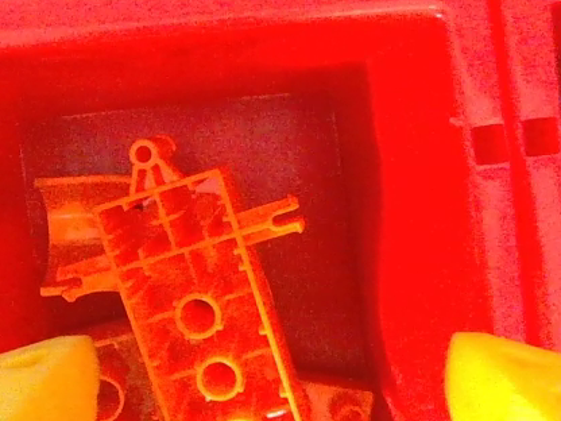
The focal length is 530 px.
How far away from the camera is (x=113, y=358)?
14.4cm

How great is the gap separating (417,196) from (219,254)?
4.6 cm

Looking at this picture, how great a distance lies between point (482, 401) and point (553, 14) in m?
0.074

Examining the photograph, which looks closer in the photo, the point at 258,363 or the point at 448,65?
the point at 448,65

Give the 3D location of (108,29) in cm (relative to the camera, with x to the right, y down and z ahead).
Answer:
(-2.9, -3.0, 8.5)

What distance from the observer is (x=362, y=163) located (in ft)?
0.487

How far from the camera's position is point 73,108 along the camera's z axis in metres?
0.144

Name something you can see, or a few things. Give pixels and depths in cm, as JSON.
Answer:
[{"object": "orange legos", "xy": [194, 315], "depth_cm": 12.4}]

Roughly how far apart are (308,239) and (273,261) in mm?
13

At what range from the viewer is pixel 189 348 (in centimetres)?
12.5

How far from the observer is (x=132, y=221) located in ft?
0.411

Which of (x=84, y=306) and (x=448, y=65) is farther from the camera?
(x=84, y=306)

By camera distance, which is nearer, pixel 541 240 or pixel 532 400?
pixel 532 400

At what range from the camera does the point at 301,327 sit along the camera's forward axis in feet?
0.554

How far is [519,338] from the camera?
0.100 m

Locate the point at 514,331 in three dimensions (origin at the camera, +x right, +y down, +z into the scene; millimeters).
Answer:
(43, 22, 100)

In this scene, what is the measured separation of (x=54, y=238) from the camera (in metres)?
0.142
